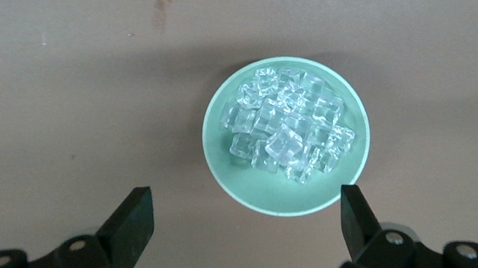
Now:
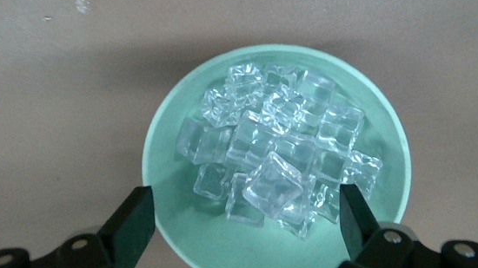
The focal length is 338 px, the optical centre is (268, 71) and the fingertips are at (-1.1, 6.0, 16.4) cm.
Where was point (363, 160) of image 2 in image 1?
[342, 131]
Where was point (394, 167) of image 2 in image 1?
[360, 136]
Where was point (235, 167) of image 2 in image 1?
[257, 137]
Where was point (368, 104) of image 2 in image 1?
[346, 96]
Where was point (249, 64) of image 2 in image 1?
[269, 68]
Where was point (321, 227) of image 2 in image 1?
[315, 177]
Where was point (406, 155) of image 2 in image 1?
[367, 130]
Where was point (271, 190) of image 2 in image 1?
[282, 148]
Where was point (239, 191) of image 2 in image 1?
[262, 147]
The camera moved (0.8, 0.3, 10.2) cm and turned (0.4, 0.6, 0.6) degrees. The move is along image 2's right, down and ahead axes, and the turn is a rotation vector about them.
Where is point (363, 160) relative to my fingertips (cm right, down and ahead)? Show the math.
Match in image 1: (342, 131)
Lens distortion: small, but the point shifts too little to triangulate reliably
Estimated depth ≈ 19.2 cm
Right of the camera = (x - centre x) × depth / focal length = (363 - 268) × 19.2 / 338 = 5.4 cm
Down from the camera = (y - centre y) × depth / focal length = (160 - 71) × 19.2 / 338 = 5.1 cm
From the fingertips = (right, down, depth) - fingertips = (5.4, 5.1, 19.2) - (-1.1, 6.0, 16.4) = (6.5, -0.9, 2.8) cm
Would the fingertips close on that exact spot? no
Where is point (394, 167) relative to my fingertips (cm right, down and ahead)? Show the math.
Match in image 1: (360, 136)
Lens distortion: small
Corrected for the turn = (360, 136) rotated by (-0.4, -0.6, -0.6) degrees = (357, 137)
Disparity in x = 357 - 394 = -37 px
Pixels from centre = 357 - 268 = 89 px
Depth = (focal length × move right - pixels from centre × move ahead) / disparity = (338 × 0.8 - 89 × 10.2) / (-37) = (270.4 - 907.8) / (-37) = -637.4 / (-37) = 17.2 cm
Right of the camera = (x - centre x) × depth / focal length = (394 - 268) × 17.2 / 338 = 6.4 cm
Down from the camera = (y - centre y) × depth / focal length = (167 - 71) × 17.2 / 338 = 4.9 cm
From the fingertips = (right, down, depth) - fingertips = (6.4, 4.9, 17.2) - (-1.1, 6.0, 16.4) = (7.5, -1.1, 0.8) cm
Would the fingertips close on that exact spot? no
